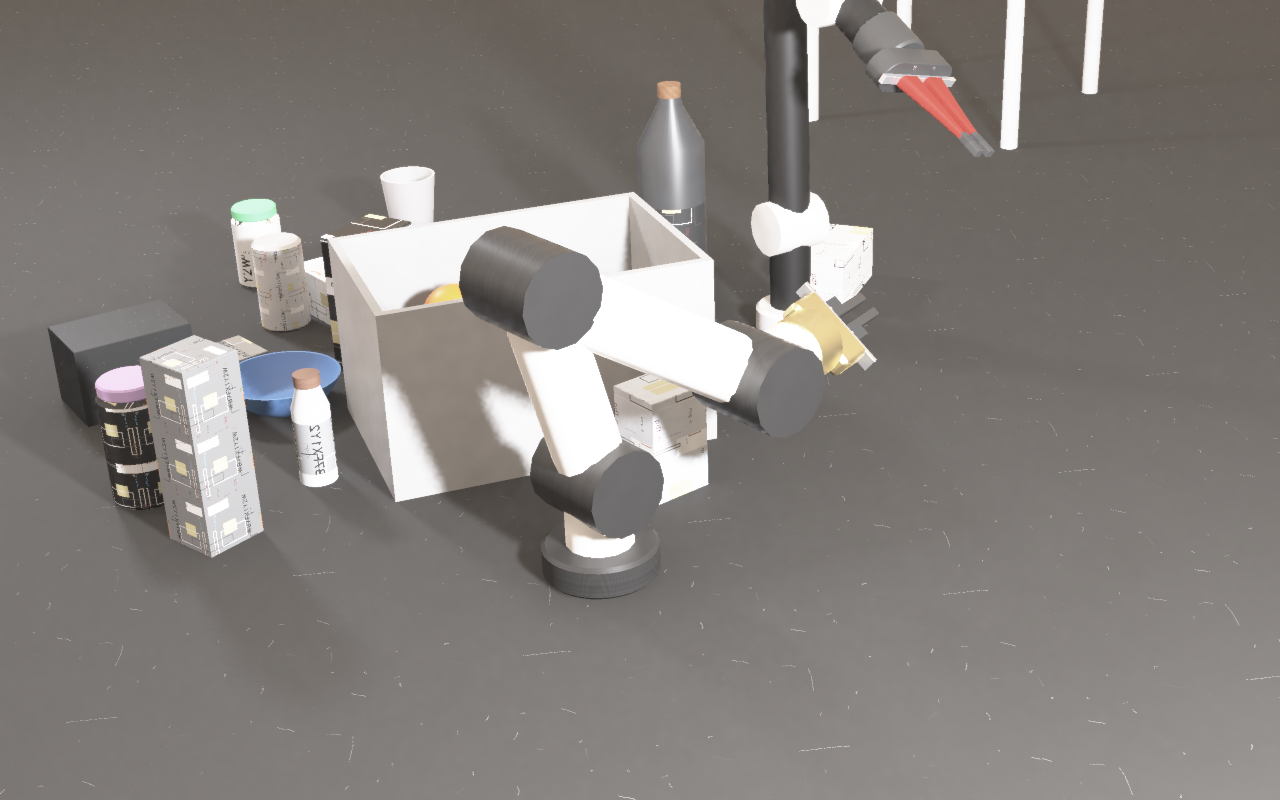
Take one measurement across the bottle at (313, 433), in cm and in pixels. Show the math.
Physical span ≈ 13.6 cm
Edge pixels: (304, 368), (320, 485)
Apparent span = √((320 − 304)² + (485 − 368)²) = 118 px
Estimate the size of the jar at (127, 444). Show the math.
Physical span ≈ 15.5 cm
Edge pixels: (115, 369), (139, 509)
Apparent span = √((139 − 115)² + (509 − 369)²) = 142 px
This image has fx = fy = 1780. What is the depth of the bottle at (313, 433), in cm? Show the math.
Distance = focal length × physical span ÷ apparent span = 1780 × 13.6 ÷ 118 = 205.2 cm
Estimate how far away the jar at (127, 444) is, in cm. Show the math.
Distance = focal length × physical span ÷ apparent span = 1780 × 15.5 ÷ 142 = 194.3 cm
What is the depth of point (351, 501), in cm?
195.6
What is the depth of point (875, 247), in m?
2.608
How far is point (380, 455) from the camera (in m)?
1.994
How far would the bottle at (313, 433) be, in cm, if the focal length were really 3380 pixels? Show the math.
Distance = focal length × physical span ÷ apparent span = 3380 × 13.6 ÷ 118 = 389.6 cm
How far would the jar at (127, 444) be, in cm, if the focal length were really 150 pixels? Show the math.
Distance = focal length × physical span ÷ apparent span = 150 × 15.5 ÷ 142 = 16.4 cm
